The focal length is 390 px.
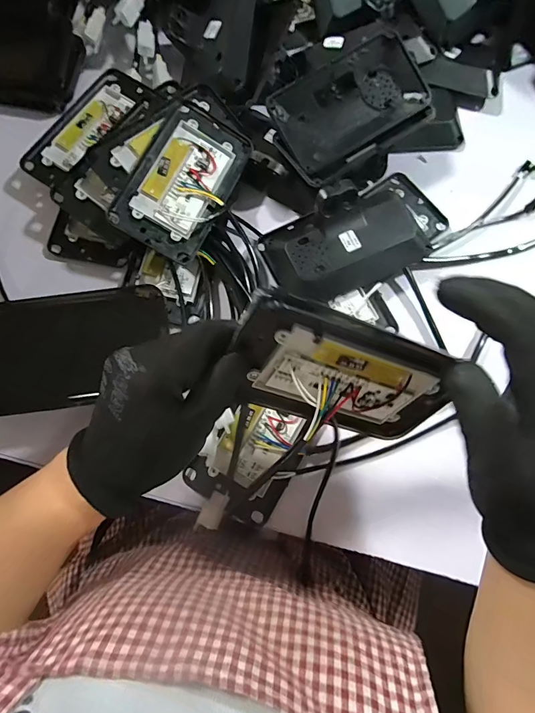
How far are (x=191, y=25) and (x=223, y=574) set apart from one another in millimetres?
564

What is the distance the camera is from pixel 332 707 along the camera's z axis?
0.208 m

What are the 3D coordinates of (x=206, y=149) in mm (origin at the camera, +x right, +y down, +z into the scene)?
(-62, -211, 396)

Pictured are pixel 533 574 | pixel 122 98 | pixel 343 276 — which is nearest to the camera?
pixel 533 574

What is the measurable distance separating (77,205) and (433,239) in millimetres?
373

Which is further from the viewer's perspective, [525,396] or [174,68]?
[174,68]

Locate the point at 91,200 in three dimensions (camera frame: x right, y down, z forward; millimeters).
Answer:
(-178, -157, 393)

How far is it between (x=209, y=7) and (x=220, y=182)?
22.9cm

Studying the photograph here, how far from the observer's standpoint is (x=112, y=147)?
384mm

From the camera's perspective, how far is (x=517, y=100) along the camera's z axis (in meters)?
0.472

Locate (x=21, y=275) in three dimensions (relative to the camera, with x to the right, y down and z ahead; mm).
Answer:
(-254, -83, 401)

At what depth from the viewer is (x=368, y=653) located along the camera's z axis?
0.237 m

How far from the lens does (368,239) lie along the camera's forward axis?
1.269 feet

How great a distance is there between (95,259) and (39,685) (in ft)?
1.152

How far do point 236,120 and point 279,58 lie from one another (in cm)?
9.9

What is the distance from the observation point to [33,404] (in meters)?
0.325

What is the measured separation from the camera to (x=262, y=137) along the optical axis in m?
0.434

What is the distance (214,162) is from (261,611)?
15.55 inches

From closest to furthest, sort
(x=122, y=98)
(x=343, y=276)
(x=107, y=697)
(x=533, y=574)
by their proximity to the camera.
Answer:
(x=107, y=697)
(x=533, y=574)
(x=343, y=276)
(x=122, y=98)

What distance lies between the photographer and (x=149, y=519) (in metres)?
0.486

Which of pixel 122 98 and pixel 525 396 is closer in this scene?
pixel 525 396

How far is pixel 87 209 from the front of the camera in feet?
1.287

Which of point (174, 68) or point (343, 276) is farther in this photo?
point (174, 68)
